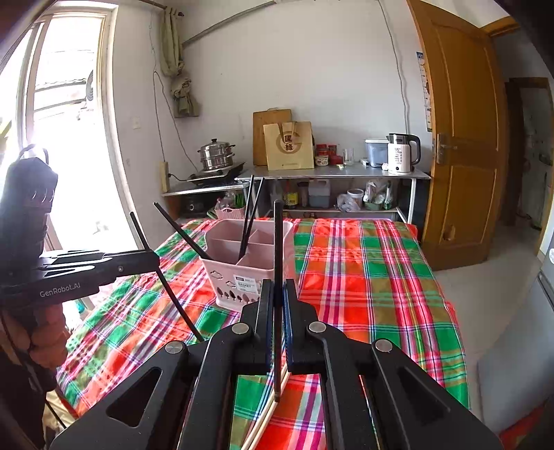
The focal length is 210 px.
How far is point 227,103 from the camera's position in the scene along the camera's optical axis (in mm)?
1499

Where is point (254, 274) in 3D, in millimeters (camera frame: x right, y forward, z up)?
(-30, 308, -61)

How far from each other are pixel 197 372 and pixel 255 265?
29.4 centimetres

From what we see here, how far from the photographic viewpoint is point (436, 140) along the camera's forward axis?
878 millimetres

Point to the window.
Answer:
(69,138)

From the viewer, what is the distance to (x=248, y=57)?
50.08 inches

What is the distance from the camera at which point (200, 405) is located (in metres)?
0.040

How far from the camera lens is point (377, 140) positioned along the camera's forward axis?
1169 mm

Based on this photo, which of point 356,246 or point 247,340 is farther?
point 356,246

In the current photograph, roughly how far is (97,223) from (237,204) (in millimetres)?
3293

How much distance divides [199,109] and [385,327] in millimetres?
1953

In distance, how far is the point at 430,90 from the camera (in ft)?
2.489

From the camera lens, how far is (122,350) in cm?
27.5

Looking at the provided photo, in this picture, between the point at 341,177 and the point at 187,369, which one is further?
the point at 341,177

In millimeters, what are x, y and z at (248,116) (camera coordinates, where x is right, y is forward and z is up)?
(-213, 1524, 931)

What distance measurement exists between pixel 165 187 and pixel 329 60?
1.582 metres

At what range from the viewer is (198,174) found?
4.639ft

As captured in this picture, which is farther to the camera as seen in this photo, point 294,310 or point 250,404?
point 250,404
